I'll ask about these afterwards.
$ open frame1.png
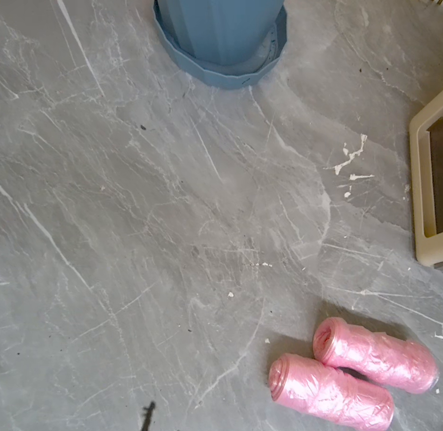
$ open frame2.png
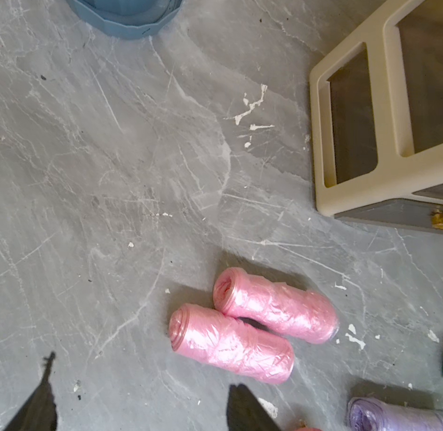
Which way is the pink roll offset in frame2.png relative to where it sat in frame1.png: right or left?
left
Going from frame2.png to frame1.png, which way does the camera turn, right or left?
left
